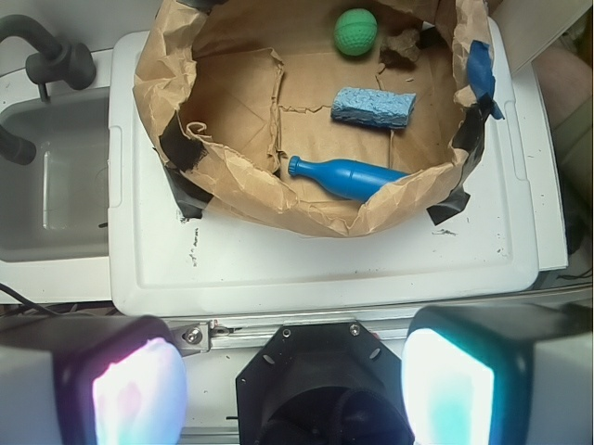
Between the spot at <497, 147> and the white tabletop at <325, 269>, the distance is 216 millimeters.
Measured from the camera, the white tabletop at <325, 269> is 293 millimeters away.
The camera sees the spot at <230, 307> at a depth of 293 millimeters.
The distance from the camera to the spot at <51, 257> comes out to 326 millimeters.
